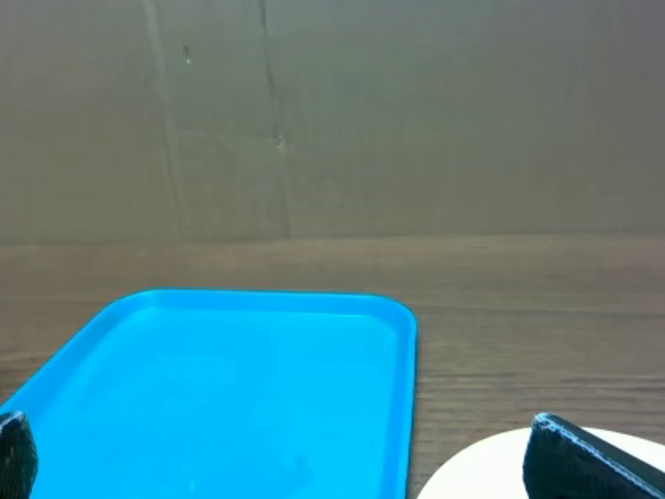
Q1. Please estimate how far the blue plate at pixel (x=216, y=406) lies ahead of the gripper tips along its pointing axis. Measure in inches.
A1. 8.7 in ahead.

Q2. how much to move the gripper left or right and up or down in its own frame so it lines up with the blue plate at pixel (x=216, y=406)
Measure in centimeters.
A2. The gripper should go 4.6 cm to the left and 18.6 cm down.

